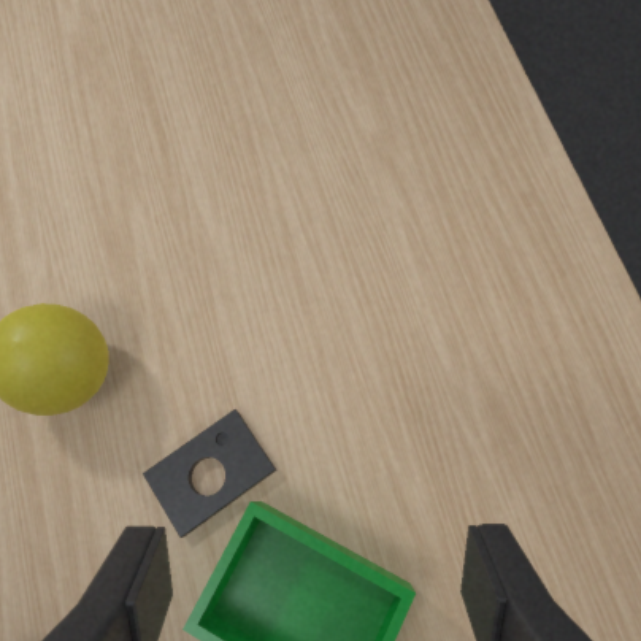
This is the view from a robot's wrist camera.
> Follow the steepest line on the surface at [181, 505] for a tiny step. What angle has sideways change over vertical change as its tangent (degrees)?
90 deg
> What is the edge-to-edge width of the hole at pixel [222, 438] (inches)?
0.3 inches
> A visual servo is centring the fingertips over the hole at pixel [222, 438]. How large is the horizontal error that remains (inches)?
3.7 inches
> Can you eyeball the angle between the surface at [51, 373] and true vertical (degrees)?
46 deg
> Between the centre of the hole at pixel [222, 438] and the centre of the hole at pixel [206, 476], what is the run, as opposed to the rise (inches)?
1.0 inches
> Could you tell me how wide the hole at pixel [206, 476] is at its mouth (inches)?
1.0 inches
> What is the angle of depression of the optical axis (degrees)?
71 deg
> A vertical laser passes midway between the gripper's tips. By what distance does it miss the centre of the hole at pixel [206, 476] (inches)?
3.6 inches
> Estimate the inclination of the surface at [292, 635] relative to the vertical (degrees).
90 deg
